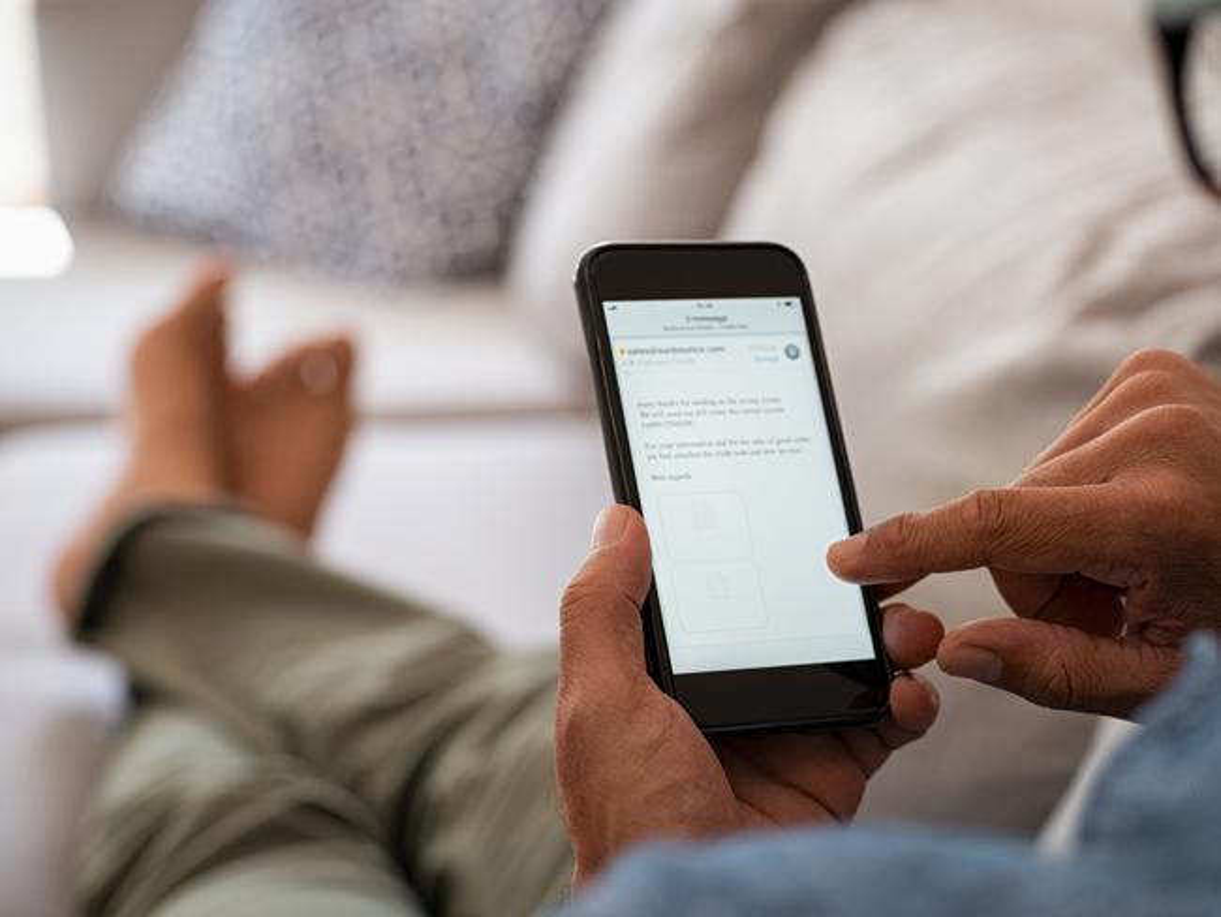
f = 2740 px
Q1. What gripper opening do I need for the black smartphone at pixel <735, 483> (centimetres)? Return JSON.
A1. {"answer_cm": 6.1}

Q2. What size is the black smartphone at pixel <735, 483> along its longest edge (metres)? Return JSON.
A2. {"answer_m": 0.132}

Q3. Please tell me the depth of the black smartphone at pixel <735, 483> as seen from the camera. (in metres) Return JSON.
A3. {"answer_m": 0.720}

